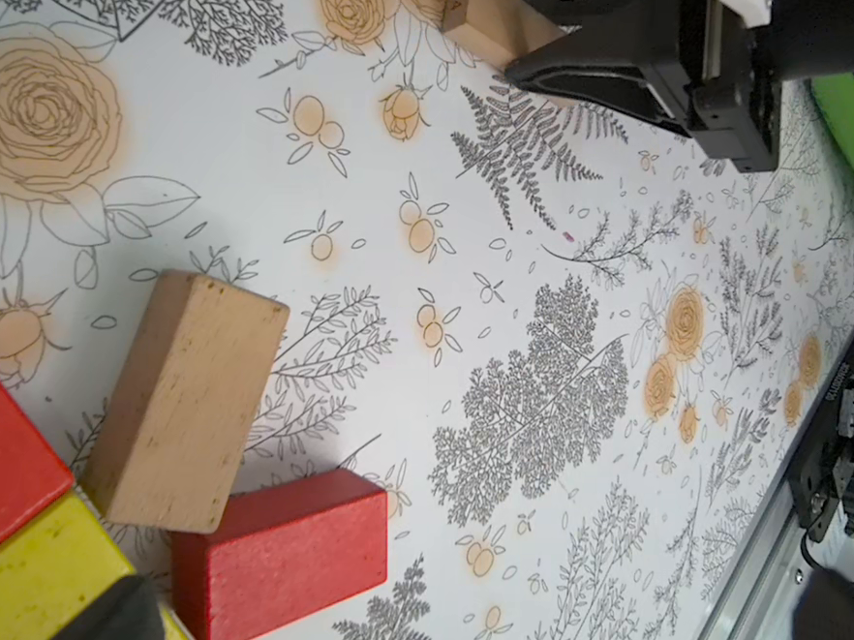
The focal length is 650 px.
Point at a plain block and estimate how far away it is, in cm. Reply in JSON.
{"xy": [202, 351], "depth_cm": 17.1}
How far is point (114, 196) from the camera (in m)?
0.183
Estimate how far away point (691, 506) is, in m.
0.383
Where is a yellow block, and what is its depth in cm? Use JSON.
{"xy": [54, 565], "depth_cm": 14.9}
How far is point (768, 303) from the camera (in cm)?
44.9
